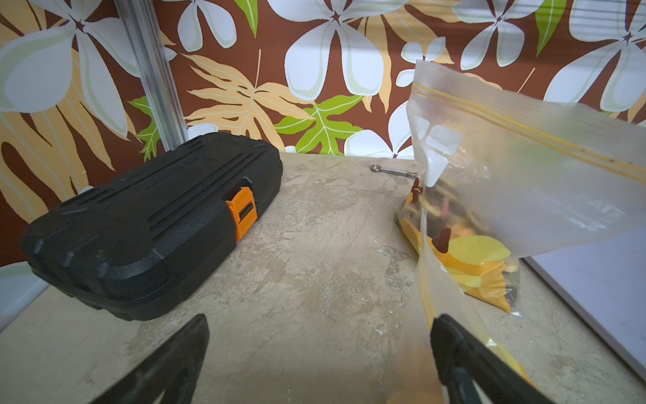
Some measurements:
In terms of distance to the camera, which is greater: the spot at pixel (507,244) or the spot at pixel (297,118)?
The spot at pixel (297,118)

Camera distance of the spot at pixel (240,109)?
464 millimeters

Please tell me the depth of the spot at pixel (470,240) as seen from the camera.
200 millimeters

Between the spot at pixel (294,361) and the spot at pixel (466,15), which is at greater depth?
The spot at pixel (466,15)

What's the camera depth reading for the spot at pixel (319,37)?
395 millimeters

